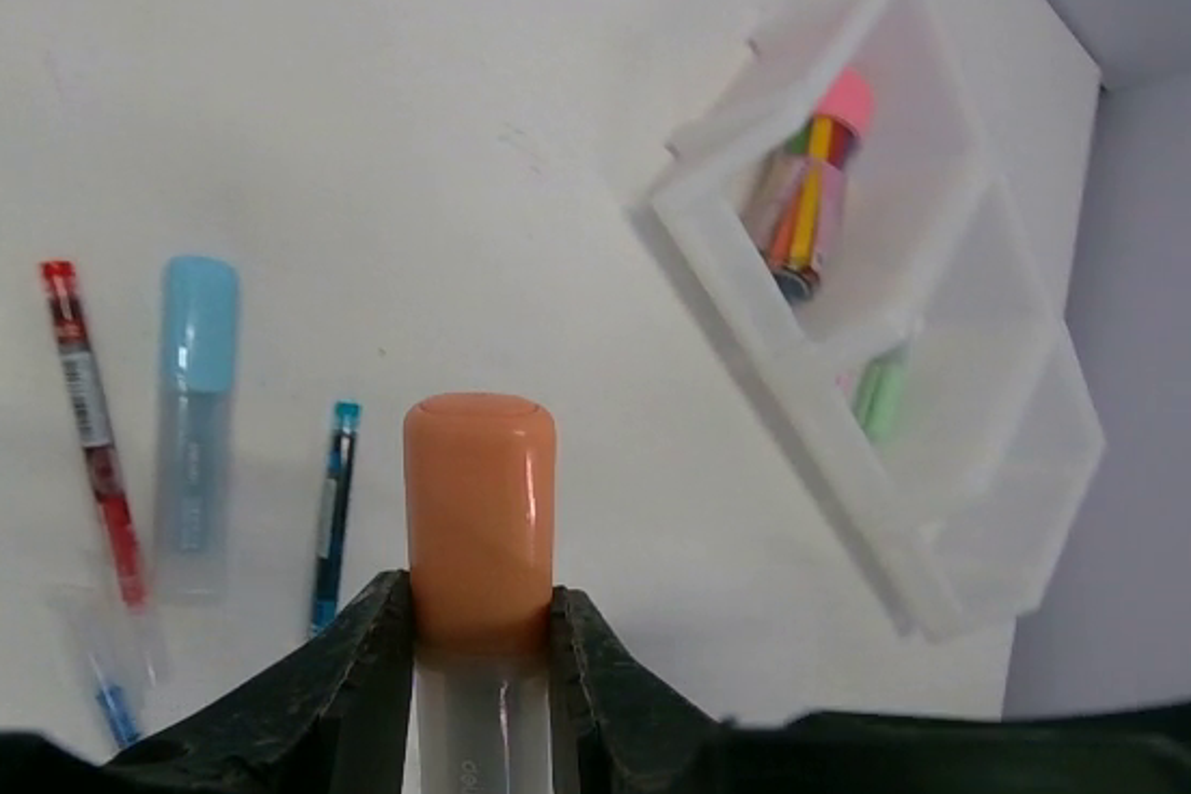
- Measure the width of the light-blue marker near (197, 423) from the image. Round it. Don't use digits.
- Two centimetres
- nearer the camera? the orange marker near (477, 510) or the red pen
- The orange marker
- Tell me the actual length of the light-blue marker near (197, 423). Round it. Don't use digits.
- Twelve centimetres
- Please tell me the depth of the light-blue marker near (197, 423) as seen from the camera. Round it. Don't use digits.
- Twenty-eight centimetres
